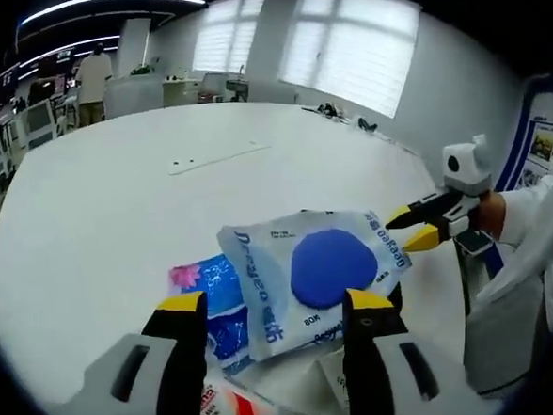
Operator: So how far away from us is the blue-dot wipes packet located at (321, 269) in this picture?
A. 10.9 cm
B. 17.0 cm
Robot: B
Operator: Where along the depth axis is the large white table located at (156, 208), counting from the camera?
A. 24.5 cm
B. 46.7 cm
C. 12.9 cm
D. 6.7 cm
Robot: A
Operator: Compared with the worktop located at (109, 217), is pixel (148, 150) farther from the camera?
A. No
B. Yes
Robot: B
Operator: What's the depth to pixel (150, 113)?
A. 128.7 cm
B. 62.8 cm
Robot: B
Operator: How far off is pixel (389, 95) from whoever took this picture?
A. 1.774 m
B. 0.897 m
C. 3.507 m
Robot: A
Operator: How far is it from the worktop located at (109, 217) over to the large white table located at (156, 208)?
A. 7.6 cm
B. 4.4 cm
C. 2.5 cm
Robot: A
